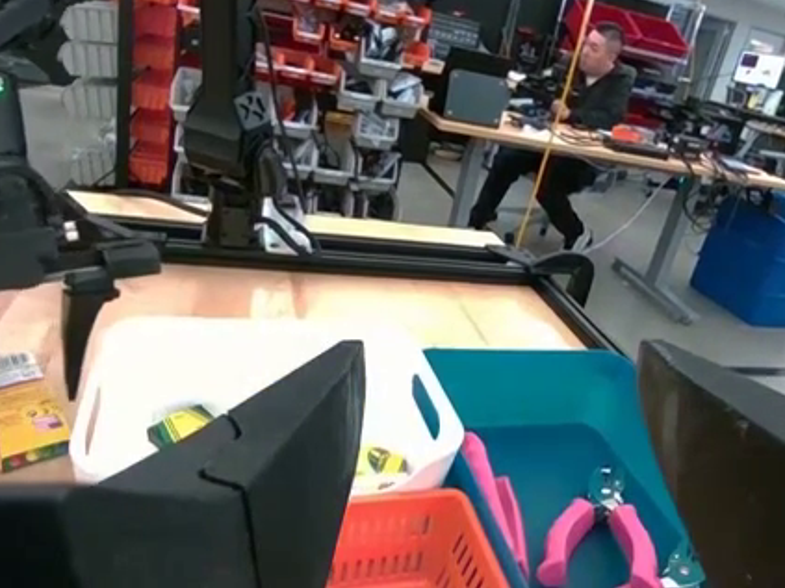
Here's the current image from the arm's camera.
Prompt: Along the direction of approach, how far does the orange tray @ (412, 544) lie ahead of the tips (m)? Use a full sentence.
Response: Moving straight along its axis, the tool tip reaches the level of the orange tray @ (412, 544) after 0.153 meters.

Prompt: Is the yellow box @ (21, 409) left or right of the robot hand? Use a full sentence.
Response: The lateral correction needed for the yellow box @ (21, 409) is to the left.

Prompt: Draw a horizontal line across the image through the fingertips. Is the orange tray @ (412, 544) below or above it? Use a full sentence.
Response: The orange tray @ (412, 544) appears below the fingertips in the image.

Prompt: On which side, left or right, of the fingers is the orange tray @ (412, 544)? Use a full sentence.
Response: Compared with the jaws, the orange tray @ (412, 544) is off to the left.

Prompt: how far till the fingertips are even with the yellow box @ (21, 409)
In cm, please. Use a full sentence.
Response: The axial distance from the jaws to the yellow box @ (21, 409) is 23.1 centimeters.

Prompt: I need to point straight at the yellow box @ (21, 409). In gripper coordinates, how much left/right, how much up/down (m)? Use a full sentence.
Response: The in-plane displacement from the gripper axis to the yellow box @ (21, 409) amounts to 0.284 meters left and 0.170 meters down.

